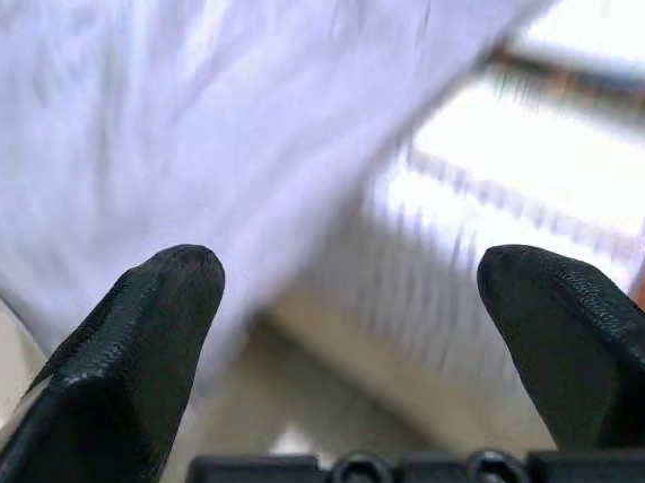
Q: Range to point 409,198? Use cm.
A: 40.9 cm
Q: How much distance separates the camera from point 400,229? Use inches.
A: 16.1 in
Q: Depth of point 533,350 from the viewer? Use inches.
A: 3.3 in
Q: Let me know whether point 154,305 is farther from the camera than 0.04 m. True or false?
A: True
